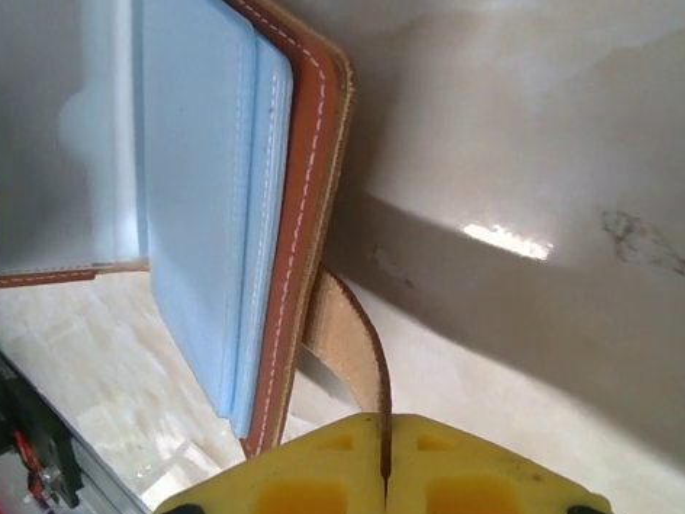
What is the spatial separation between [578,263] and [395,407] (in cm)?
6.1

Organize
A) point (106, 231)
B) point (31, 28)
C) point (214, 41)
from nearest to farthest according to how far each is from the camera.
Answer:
1. point (214, 41)
2. point (31, 28)
3. point (106, 231)

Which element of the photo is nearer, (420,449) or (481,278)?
(420,449)

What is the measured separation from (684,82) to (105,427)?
317 mm

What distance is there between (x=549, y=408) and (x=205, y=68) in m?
0.089

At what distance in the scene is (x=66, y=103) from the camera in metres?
0.143

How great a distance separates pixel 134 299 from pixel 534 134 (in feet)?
0.586

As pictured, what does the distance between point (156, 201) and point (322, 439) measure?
9.5 centimetres

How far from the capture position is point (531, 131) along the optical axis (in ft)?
0.278

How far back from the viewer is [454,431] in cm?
8.2

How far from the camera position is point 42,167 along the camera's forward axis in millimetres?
151

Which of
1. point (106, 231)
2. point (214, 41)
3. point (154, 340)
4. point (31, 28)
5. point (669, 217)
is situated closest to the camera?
point (669, 217)

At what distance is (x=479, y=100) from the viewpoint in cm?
8.9

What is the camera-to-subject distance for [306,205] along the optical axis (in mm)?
97

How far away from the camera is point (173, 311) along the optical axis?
16.2 centimetres

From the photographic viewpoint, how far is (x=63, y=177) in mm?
154

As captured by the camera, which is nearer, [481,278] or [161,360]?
[481,278]

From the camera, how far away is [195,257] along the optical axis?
13.7cm

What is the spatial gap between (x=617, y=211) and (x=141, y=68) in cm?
11.4

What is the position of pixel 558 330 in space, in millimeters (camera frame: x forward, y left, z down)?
(94, -36, 12)

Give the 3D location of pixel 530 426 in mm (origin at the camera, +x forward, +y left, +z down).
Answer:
(105, -35, 31)

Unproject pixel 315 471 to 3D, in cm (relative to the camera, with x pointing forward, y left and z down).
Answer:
(7.3, 0.3, 2.7)

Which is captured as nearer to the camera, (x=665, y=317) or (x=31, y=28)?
(x=665, y=317)
